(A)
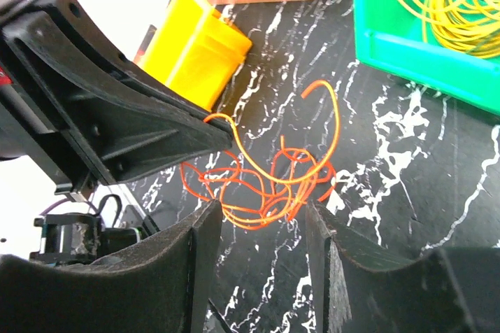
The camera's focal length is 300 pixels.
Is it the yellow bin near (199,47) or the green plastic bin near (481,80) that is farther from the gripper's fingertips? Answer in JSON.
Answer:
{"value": "yellow bin"}
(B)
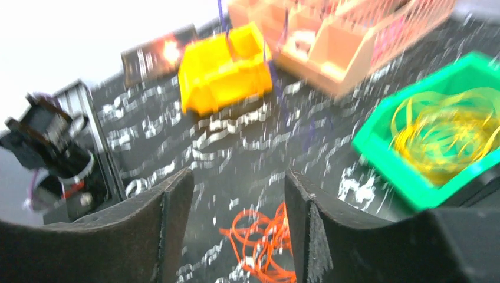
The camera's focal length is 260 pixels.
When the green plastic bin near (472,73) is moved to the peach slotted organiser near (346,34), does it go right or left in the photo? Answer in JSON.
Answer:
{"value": "left"}
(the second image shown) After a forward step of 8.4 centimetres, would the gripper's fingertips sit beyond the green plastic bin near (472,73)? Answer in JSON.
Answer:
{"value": false}
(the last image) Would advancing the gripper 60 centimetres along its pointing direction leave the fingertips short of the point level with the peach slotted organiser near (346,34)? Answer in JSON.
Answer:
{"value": false}
